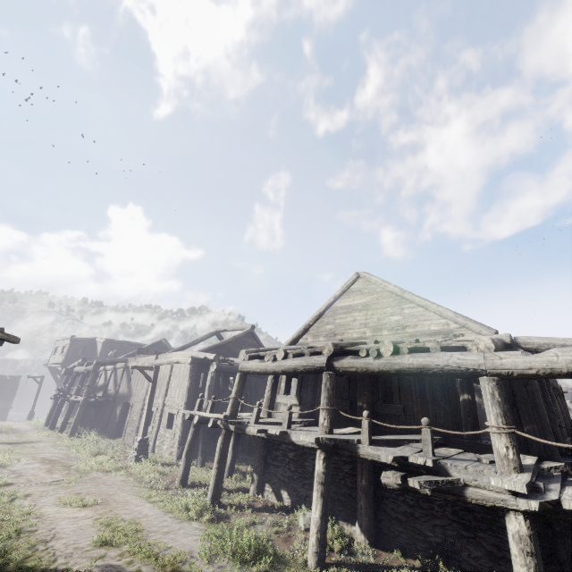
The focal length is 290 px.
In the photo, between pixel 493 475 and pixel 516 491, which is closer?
pixel 516 491

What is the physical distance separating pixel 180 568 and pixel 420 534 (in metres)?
6.17

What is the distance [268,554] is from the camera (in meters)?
7.25

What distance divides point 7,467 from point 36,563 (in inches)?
353

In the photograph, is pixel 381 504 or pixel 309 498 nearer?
pixel 381 504

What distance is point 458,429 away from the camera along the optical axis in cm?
997

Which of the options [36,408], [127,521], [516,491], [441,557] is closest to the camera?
[516,491]

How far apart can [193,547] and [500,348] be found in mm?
9230

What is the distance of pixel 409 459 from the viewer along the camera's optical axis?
625 cm

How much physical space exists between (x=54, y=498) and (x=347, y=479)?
9.79 meters

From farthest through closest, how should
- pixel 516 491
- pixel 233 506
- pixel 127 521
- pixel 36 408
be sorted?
pixel 36 408, pixel 233 506, pixel 127 521, pixel 516 491

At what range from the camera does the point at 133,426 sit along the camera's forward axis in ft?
63.2

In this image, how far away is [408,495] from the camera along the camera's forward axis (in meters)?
8.24

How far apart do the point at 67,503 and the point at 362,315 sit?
11991mm

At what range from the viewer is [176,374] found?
18.6m

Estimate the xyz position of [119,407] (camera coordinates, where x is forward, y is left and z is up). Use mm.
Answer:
(21578, 12576, -9137)

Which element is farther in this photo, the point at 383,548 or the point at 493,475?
the point at 383,548

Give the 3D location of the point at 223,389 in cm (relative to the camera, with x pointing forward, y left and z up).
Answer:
(1891, 411, -682)

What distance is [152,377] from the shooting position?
1576 centimetres

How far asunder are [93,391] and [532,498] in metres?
30.3

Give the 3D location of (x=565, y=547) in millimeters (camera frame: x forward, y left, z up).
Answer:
(5945, -5806, -5434)

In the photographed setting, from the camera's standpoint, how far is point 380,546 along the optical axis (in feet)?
26.9

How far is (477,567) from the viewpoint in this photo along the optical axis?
679 centimetres
